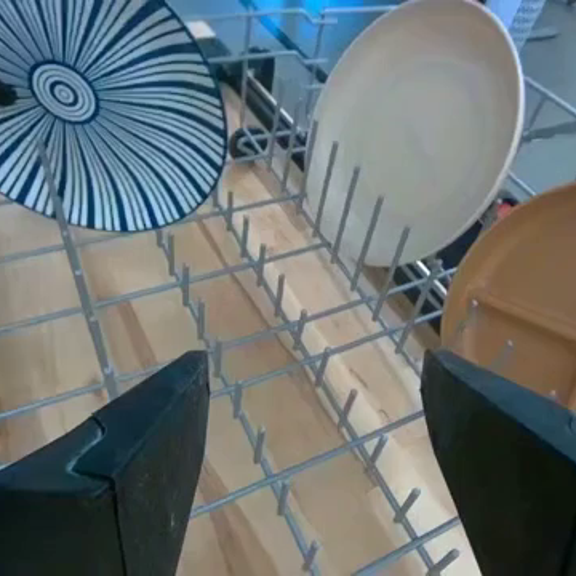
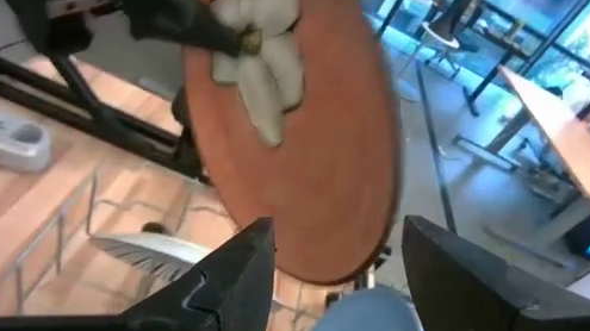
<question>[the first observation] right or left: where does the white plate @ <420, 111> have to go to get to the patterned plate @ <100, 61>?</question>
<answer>left</answer>
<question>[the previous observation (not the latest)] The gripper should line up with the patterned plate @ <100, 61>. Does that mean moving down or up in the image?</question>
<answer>up</answer>
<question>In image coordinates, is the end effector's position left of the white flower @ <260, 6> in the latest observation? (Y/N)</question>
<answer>N</answer>
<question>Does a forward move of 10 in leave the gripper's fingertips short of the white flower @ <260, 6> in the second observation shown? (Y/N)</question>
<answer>N</answer>
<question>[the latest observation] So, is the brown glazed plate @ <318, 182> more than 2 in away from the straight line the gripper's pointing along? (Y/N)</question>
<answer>N</answer>
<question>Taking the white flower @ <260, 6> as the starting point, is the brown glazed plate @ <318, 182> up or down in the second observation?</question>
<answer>down</answer>
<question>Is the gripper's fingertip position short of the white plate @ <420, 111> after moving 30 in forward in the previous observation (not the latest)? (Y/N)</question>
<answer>N</answer>
